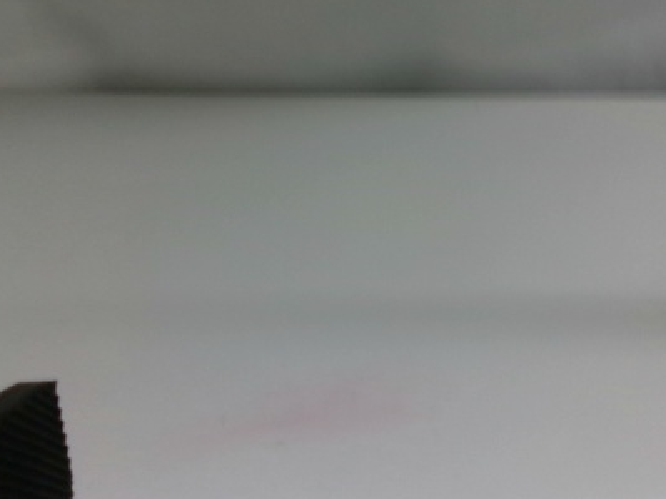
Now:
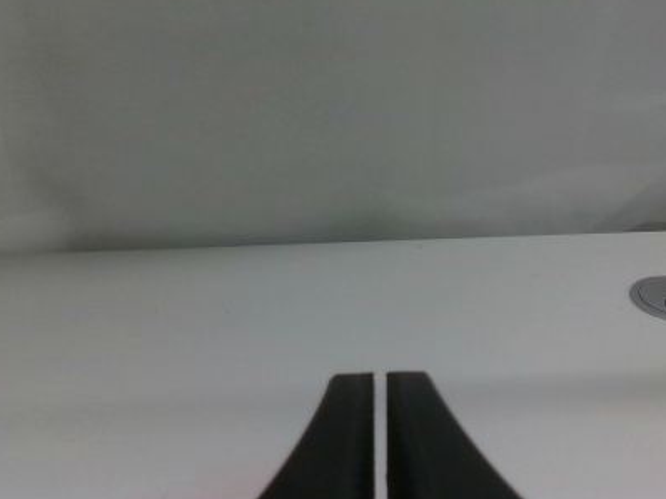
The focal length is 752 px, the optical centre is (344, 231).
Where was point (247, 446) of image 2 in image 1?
[293, 362]
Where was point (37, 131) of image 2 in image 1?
out of view
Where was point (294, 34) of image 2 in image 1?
out of view
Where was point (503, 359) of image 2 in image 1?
[559, 271]
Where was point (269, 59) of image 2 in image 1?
out of view
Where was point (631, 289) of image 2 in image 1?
out of view
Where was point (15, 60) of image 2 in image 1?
out of view
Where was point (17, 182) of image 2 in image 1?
[29, 16]
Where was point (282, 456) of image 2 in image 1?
[329, 377]
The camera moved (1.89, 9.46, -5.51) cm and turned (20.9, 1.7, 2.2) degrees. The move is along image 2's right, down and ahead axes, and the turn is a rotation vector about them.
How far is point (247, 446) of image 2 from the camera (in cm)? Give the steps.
Same point in image 1: (293, 362)
Lens distortion: small
Without the rotation = (293, 362) rotated by (-20.9, -1.7, -2.2) degrees = (273, 683)
Parallax in y = 683 - 446 = 237 px
Pixels from centre = 683 - 231 = 452 px
Depth = (focal length · move down - pixels from centre · move ahead) / parallax = (752 · 9.46 - 452 · (-5.51)) / 237 = (7113.92 - (-2490.52)) / 237 = 9604.44 / 237 = 40.5 cm
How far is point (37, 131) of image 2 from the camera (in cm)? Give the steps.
Same point in image 1: out of view, so can't triangulate
Depth ≈ 57.5 cm
